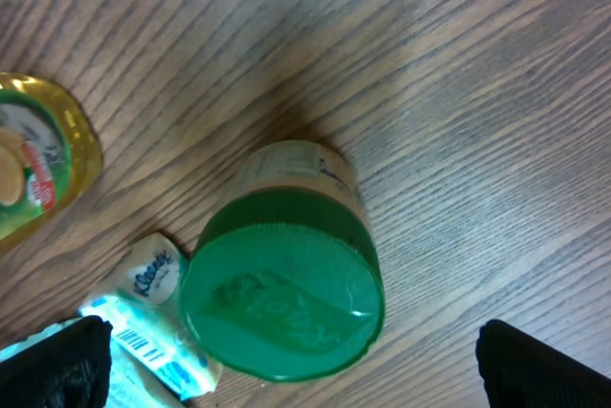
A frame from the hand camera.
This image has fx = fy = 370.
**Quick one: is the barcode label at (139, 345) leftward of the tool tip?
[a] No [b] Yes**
b

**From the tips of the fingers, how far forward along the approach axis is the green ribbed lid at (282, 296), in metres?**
0.020m

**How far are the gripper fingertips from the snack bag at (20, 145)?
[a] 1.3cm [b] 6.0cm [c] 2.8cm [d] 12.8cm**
d

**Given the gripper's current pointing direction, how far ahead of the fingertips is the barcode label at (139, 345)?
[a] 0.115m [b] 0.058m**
b

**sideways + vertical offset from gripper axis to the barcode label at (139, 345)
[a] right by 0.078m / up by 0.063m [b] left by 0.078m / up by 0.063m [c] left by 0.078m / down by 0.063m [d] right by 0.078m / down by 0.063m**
c

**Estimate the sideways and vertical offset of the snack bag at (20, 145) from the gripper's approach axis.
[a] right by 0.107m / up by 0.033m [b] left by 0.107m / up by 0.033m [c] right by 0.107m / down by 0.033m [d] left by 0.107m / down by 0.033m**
b

